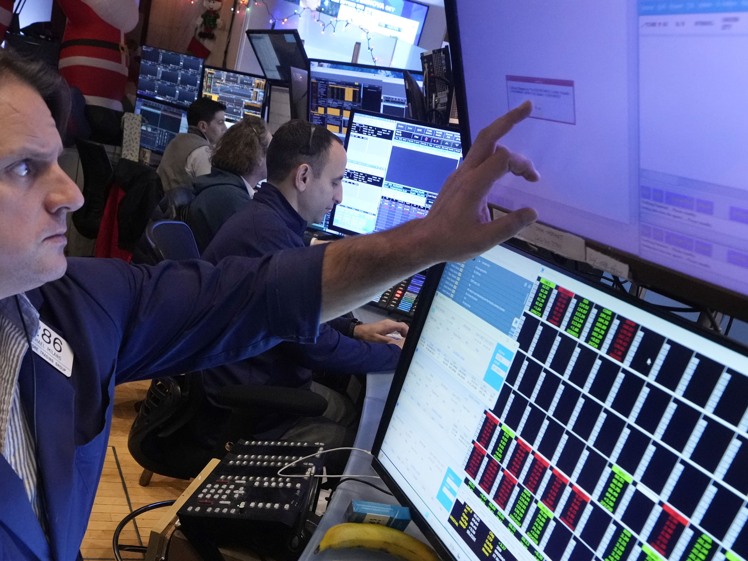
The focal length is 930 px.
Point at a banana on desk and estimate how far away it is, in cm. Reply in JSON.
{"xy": [379, 541], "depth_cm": 118.5}
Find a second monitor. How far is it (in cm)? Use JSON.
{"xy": [392, 172], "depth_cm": 263.9}
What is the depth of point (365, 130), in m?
2.70
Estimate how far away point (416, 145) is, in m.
2.54
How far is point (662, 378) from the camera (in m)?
0.80
